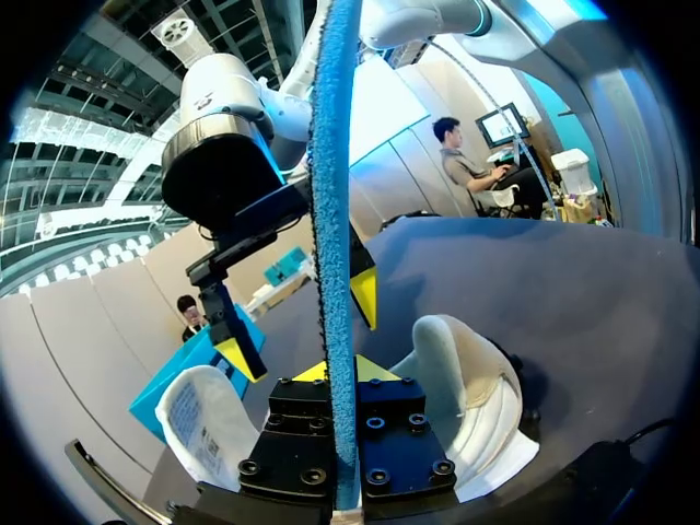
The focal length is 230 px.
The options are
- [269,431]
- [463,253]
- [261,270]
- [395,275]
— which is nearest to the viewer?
[269,431]

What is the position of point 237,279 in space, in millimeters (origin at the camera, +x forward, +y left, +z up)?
(2509, 1294, -133)

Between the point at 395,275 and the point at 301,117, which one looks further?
the point at 395,275

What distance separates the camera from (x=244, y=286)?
252.9 cm

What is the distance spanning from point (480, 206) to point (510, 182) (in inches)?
15.36

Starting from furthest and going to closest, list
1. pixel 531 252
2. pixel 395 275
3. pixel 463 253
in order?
pixel 395 275 > pixel 463 253 > pixel 531 252

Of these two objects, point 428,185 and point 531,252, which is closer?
point 531,252

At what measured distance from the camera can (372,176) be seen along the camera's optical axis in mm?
2009

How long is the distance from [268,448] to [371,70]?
6.590 feet

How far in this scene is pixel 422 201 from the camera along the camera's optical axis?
6.680ft

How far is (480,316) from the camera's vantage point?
232 mm

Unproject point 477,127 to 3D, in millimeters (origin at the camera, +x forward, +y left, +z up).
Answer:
(1871, -1400, 1522)

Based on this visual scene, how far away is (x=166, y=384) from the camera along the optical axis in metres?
0.275

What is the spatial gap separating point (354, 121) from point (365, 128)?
0.107 metres

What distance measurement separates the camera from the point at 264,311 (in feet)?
6.988

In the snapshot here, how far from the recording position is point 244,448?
0.097m

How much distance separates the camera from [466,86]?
172.8 cm

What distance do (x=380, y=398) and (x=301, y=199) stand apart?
0.418 ft

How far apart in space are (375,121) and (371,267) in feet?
5.954

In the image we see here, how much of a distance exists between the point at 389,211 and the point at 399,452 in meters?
2.186

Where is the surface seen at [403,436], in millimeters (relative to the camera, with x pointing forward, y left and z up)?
(57, -17, -53)

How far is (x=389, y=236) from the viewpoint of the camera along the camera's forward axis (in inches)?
31.76

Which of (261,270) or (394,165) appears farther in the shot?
(261,270)
